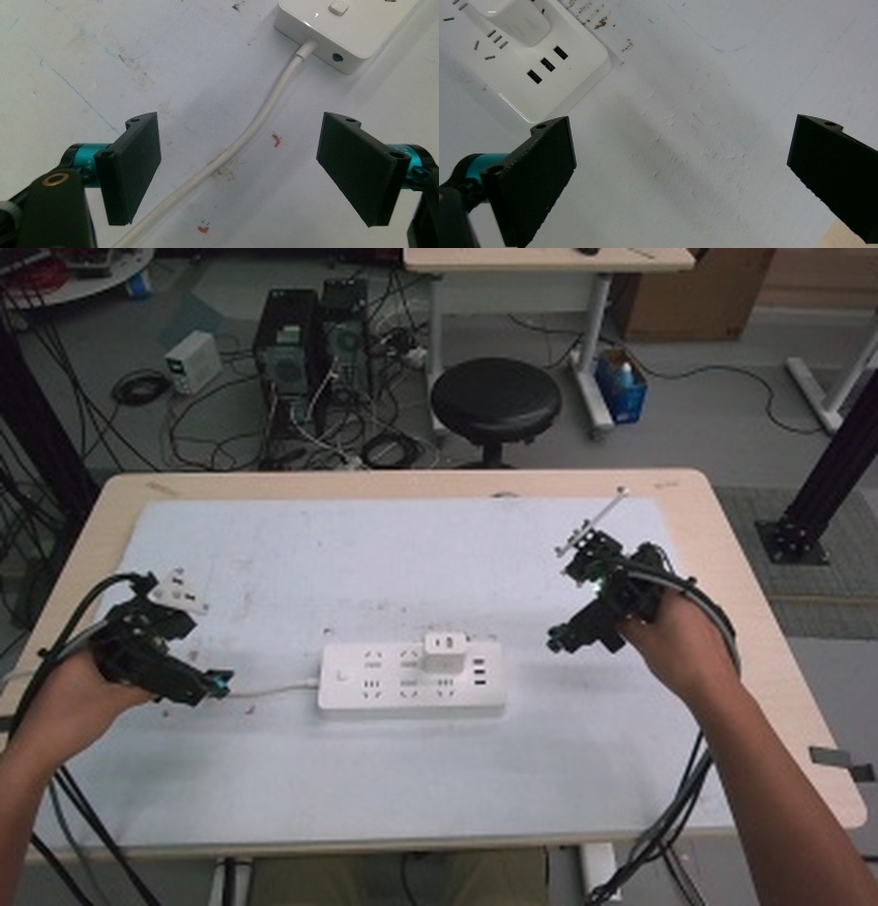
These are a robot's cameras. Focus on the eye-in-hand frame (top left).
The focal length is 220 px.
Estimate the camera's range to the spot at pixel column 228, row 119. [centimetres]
19.9 centimetres

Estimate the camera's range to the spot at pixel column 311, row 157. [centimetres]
18.3 centimetres

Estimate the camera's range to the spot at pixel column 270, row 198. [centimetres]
18.1 centimetres

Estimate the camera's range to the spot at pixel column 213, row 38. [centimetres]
21.8 centimetres

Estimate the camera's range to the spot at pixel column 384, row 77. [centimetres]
18.8 centimetres

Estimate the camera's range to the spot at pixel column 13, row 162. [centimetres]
22.2 centimetres

